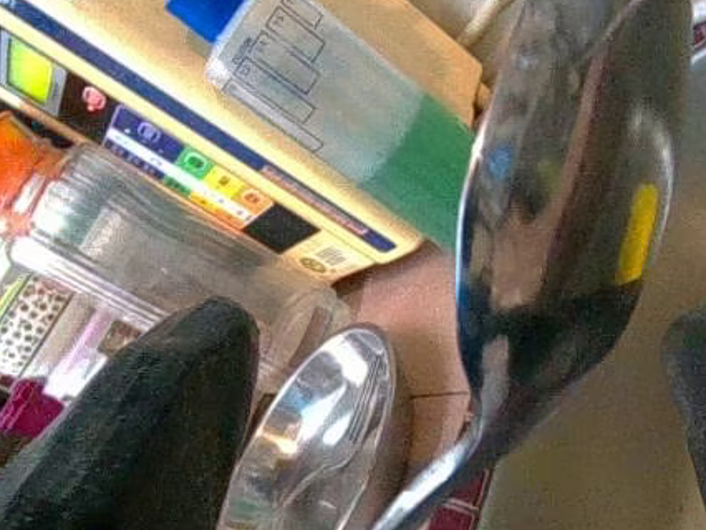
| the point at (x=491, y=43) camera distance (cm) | 44.4 |
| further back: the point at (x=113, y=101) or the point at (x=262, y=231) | point at (x=262, y=231) |
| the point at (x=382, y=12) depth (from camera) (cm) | 40.2 |
